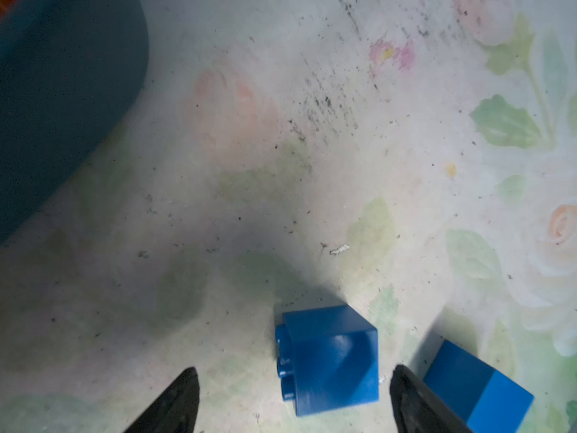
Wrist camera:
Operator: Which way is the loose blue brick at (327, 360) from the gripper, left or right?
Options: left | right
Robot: right
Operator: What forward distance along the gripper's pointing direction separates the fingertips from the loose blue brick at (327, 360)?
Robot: 0.006 m.
